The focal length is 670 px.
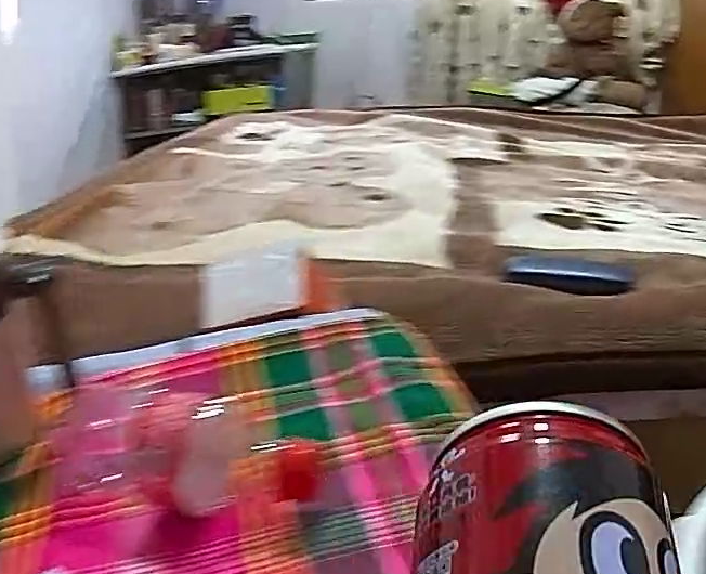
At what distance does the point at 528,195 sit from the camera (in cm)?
109.6

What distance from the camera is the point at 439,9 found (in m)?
2.510

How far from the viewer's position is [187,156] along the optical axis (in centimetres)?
141.9

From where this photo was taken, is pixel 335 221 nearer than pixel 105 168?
Yes

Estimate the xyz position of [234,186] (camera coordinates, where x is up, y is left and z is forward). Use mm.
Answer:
(181, 215, 1177)

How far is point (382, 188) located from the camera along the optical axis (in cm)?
112.0

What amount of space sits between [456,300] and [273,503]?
372mm

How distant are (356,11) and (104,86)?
102.8cm

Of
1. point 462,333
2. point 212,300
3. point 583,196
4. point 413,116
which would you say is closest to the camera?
point 212,300

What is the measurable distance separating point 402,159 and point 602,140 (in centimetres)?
56.0

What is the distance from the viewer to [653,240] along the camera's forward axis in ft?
2.892

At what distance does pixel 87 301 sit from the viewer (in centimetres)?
73.0

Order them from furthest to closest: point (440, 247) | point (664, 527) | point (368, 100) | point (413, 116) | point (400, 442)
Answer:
point (368, 100)
point (413, 116)
point (440, 247)
point (400, 442)
point (664, 527)

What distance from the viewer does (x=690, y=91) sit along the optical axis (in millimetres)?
2170

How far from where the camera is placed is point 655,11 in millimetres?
2303

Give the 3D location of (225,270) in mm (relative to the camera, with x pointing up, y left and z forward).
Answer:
(17, 109, 566)

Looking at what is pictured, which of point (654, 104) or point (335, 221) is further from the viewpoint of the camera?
point (654, 104)

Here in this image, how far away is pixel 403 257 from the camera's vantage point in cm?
81.4

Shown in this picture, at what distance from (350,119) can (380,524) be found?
1585mm

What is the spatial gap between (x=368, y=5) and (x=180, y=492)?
263.2 cm

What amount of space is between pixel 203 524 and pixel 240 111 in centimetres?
229.0

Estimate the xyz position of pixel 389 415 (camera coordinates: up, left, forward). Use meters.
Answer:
(-0.076, -0.021, 0.393)

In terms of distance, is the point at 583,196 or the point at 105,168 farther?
the point at 105,168
